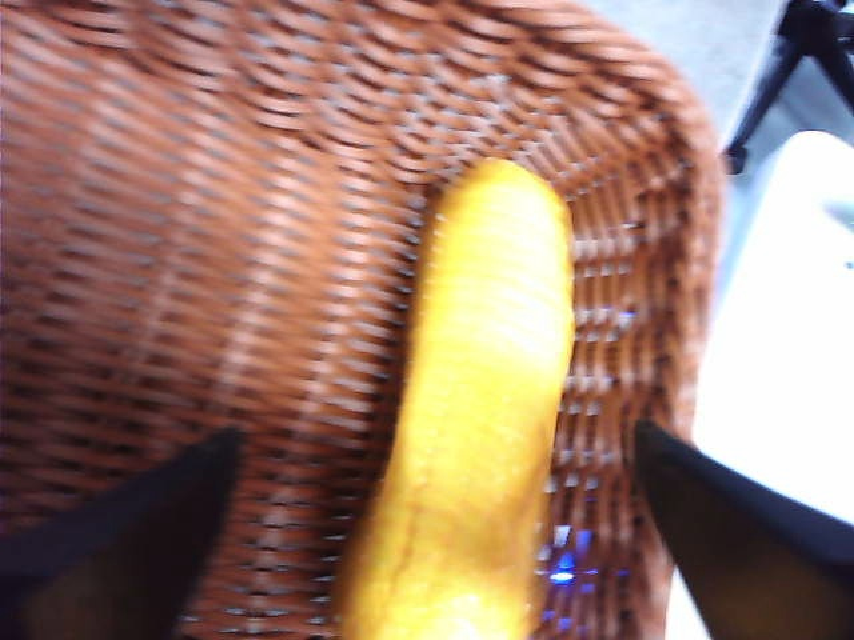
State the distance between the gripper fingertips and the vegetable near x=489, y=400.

0.6 in

